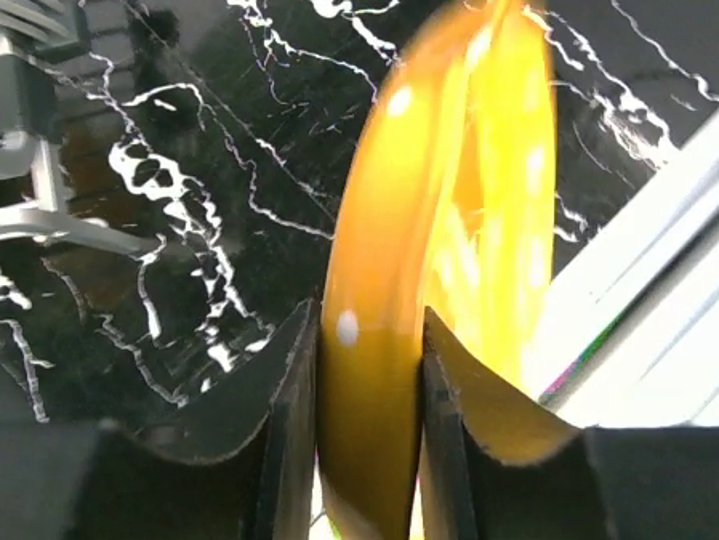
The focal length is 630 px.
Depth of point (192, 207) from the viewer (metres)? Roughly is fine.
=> In camera coordinates, point (192, 207) has a depth of 0.31 m.
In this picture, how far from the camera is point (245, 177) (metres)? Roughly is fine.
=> Looking through the camera, point (245, 177) is about 0.31 m away.
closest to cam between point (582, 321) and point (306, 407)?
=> Between point (582, 321) and point (306, 407), the one more in the foreground is point (306, 407).
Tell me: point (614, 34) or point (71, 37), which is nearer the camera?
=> When point (614, 34) and point (71, 37) are compared by distance to the camera, the closer is point (71, 37).
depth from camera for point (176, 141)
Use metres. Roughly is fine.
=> Measured from the camera, point (176, 141) is 0.31 m away.
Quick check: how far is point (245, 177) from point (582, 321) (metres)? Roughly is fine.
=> The distance from point (245, 177) to point (582, 321) is 0.18 m.
